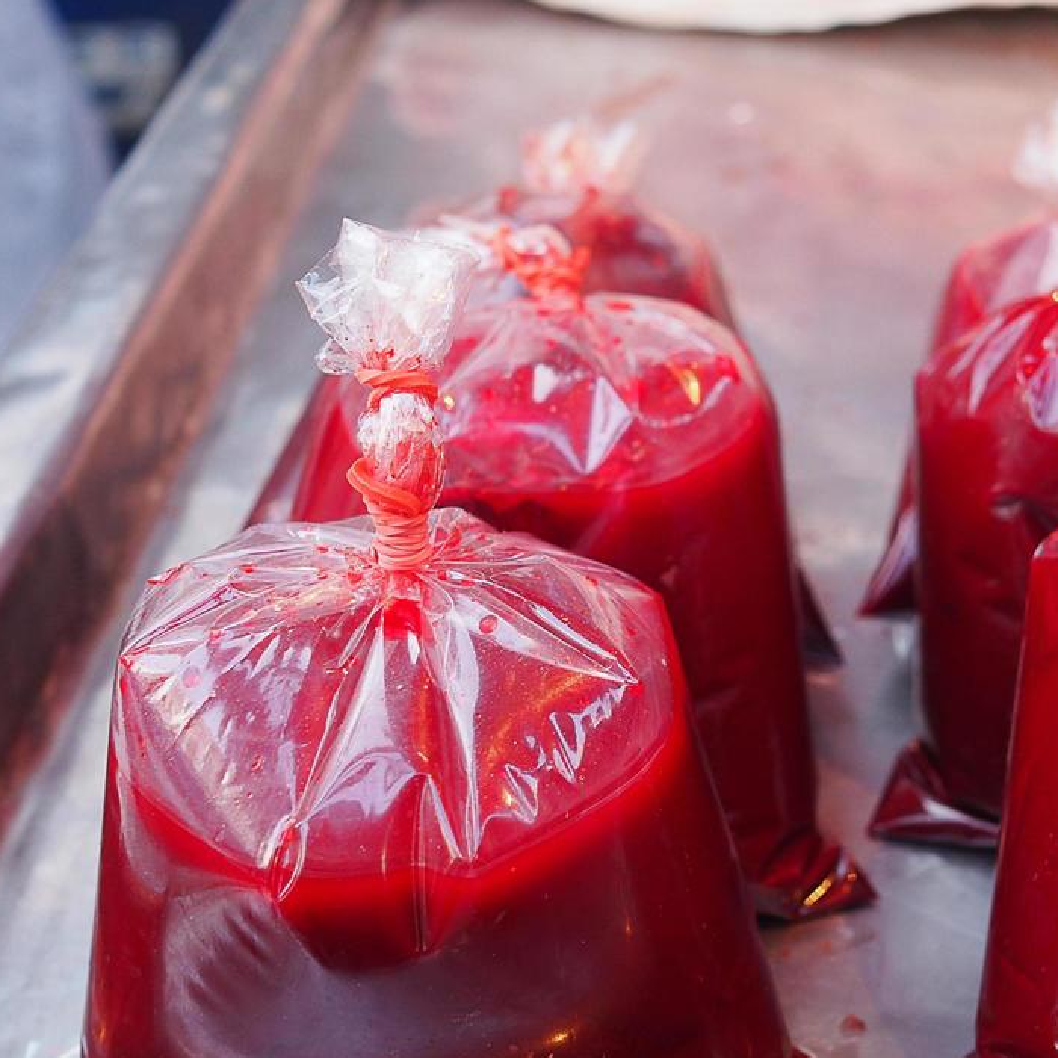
camera depth of the red liquid in bag located at (416, 844) (centimetres) = 55
camera depth of the twisted plastic knot located at (389, 496) (centimetres) = 58
gripper opening for the twisted plastic knot located at (389, 496) (centimetres) = 2
longest extent of the twisted plastic knot located at (389, 496) (centimetres) = 5
